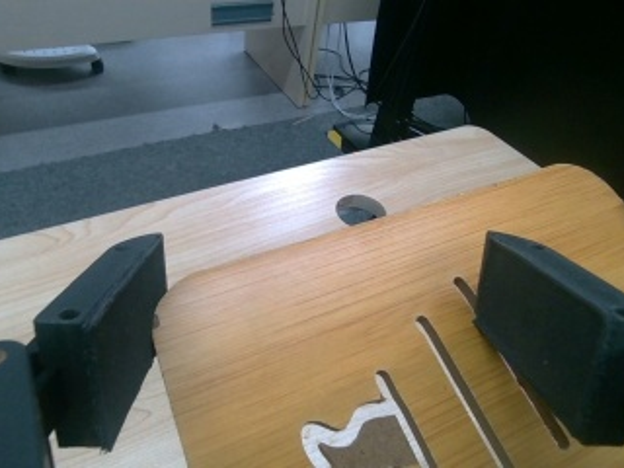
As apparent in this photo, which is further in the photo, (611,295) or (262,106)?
(262,106)

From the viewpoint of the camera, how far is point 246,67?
1882mm

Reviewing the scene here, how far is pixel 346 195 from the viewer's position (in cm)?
42.9

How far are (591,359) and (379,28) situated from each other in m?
1.415

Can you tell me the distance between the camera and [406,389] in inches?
3.33

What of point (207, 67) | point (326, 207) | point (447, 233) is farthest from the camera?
point (207, 67)

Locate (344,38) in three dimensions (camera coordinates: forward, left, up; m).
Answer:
(1.762, -0.130, 0.812)

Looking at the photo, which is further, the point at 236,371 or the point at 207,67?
the point at 207,67

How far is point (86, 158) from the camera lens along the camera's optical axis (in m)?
1.298

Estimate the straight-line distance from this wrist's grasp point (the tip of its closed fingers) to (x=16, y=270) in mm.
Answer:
302

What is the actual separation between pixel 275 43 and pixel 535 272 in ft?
5.944

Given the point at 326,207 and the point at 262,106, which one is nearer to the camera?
the point at 326,207

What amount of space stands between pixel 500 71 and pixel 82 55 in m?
1.512

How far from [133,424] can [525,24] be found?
1.427m

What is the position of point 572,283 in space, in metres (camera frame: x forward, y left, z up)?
(0.070, -0.041, -0.008)

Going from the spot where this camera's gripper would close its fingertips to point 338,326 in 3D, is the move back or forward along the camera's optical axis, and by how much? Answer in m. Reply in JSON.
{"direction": "back", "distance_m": 0.026}

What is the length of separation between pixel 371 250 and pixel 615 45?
1287mm

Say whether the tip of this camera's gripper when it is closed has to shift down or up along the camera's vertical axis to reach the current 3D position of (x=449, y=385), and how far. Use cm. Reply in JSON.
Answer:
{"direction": "down", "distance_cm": 2.3}

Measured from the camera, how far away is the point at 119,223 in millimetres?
358

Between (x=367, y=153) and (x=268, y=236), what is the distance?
0.181m

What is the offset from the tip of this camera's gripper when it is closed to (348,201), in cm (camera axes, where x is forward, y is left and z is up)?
(30.9, -3.4, 3.9)

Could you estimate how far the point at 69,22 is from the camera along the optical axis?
1.117 metres

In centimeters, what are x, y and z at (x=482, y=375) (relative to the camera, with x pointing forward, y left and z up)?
(8.9, -3.5, -2.9)

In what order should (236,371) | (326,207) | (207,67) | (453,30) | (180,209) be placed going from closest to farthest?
1. (236,371)
2. (180,209)
3. (326,207)
4. (453,30)
5. (207,67)

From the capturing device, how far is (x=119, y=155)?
1337 millimetres

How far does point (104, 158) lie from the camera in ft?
4.300

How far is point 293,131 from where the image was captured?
5.142 feet
